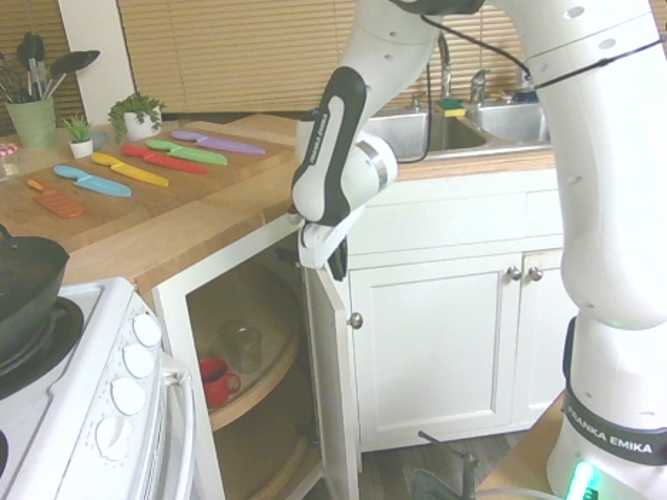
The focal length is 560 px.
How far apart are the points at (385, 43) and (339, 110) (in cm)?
10.4
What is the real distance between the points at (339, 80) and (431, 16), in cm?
13.7
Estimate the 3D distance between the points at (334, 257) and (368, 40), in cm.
46.7
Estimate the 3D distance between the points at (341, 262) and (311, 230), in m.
0.146
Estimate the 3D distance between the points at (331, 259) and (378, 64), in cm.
46.0
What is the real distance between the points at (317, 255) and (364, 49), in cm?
39.0
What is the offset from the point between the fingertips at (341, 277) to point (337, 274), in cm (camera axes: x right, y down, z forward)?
-0.9, -0.8, -1.5
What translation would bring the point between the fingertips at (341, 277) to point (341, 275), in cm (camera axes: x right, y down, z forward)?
-0.1, -0.6, -1.9
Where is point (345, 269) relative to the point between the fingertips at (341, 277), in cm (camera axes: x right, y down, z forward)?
0.8, -1.6, -1.2
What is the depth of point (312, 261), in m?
0.953
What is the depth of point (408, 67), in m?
0.706
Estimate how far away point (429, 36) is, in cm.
68.2
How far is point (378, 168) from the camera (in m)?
0.855
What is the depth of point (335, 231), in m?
1.003
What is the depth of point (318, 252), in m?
0.961
